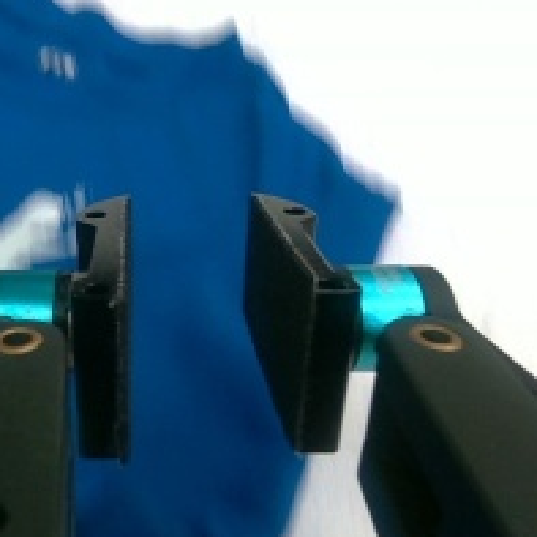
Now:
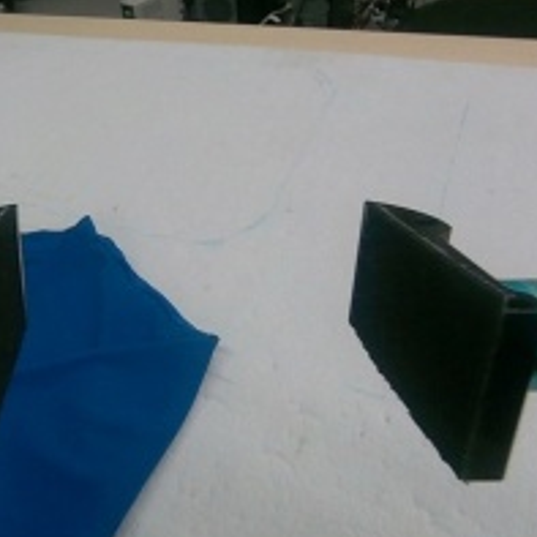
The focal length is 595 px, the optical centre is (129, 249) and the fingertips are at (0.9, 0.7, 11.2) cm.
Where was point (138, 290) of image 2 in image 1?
[301, 130]
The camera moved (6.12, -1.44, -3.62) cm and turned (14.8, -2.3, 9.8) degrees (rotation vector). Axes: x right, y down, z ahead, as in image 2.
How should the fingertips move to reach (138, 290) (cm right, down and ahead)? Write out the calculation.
Match in image 1: (301, 130)
Lens distortion: small
Corrected for the turn = (301, 130) rotated by (-14.8, 2.3, -9.8) degrees = (313, 255)
Shift in x = 313 - 138 = 175 px
Pixels from centre = 313 - 129 = 184 px
Depth = (focal length * move right - pixels from centre * move ahead) / shift = (595 * 6.12 - 184 * (-3.62)) / 175 = (3641.4 - (-666.08)) / 175 = 4307.48 / 175 = 24.6 cm
Right of the camera = (x - centre x) * depth / focal length = (138 - 129) * 24.6 / 595 = 0.4 cm
Down from the camera = (y - centre y) * depth / focal length = (290 - 249) * 24.6 / 595 = 1.7 cm
Offset = (right, down, depth) - fingertips = (0.4, 1.7, 24.6) - (0.9, 0.7, 11.2) = (-0.5, 1.0, 13.4) cm
Between the fingers? no
